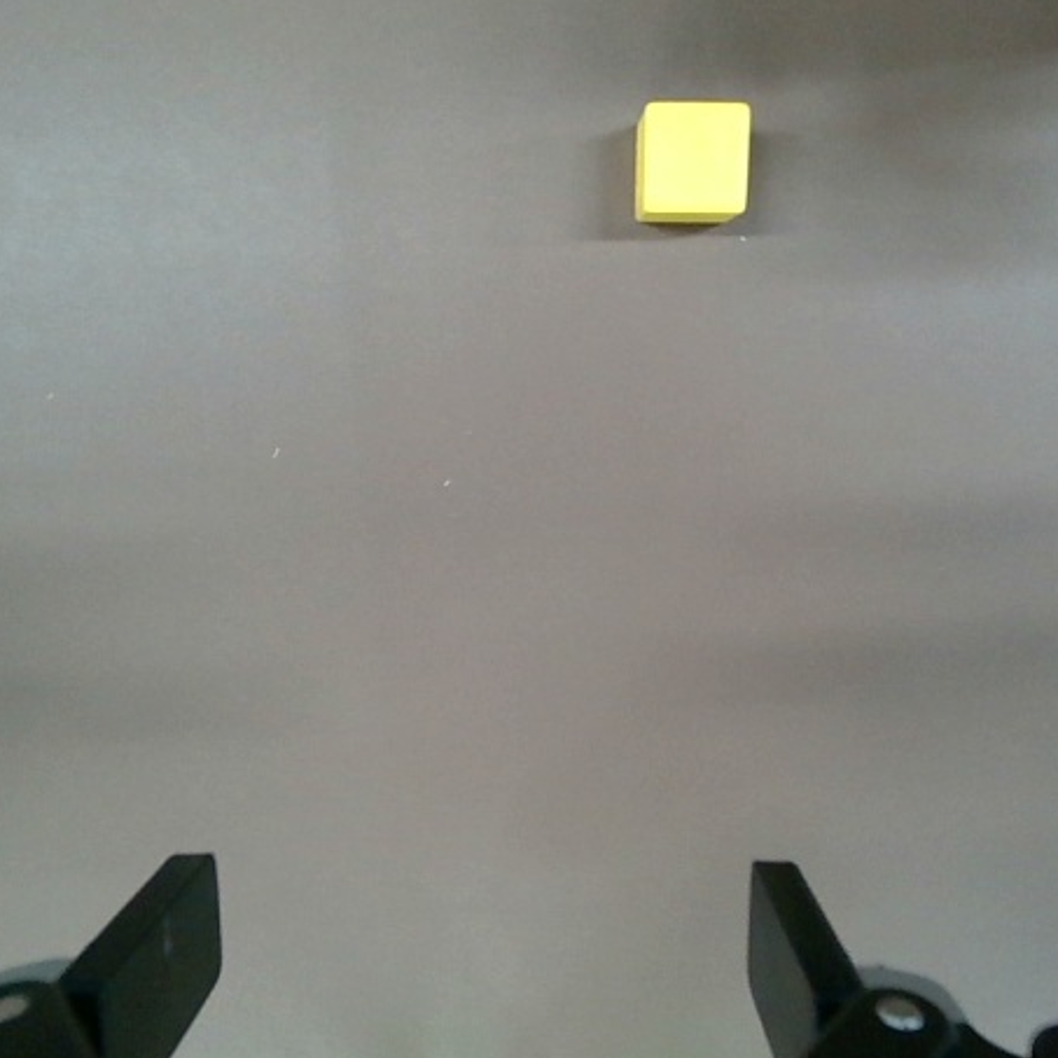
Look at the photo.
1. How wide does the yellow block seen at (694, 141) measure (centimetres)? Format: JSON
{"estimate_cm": 5.2}
